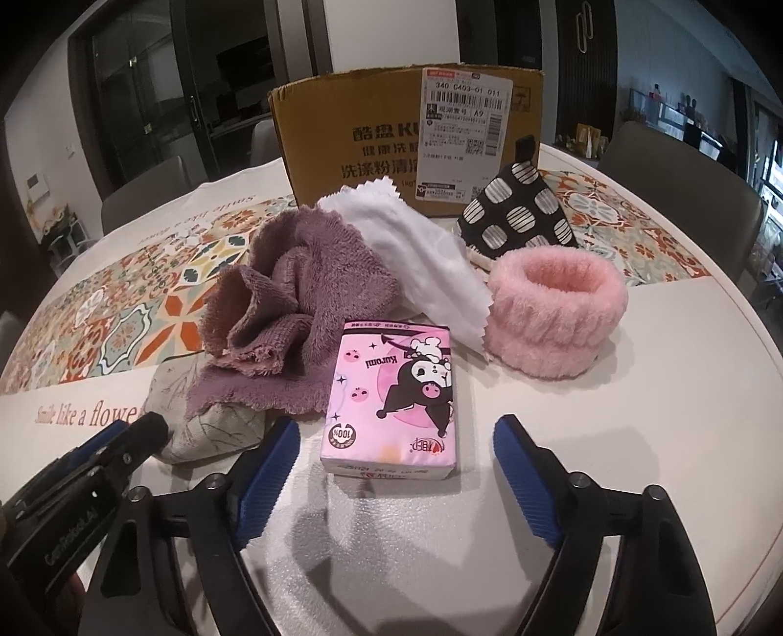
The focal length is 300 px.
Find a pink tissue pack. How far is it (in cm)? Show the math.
Location: (390, 416)
Endpoints: (329, 398), (452, 401)
Apparent span = √((452 - 329)² + (401 - 398)²) = 123 px
Physical span ≈ 4.8 cm
Distance from the camera = focal length · physical span / apparent span = 300 · 4.8 / 123 = 11.7 cm
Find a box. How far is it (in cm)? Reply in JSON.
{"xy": [346, 129], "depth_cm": 20.2}
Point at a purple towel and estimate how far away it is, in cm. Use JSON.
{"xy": [275, 314], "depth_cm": 14.8}
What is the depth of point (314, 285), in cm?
16.5
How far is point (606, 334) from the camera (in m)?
0.12
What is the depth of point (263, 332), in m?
0.14
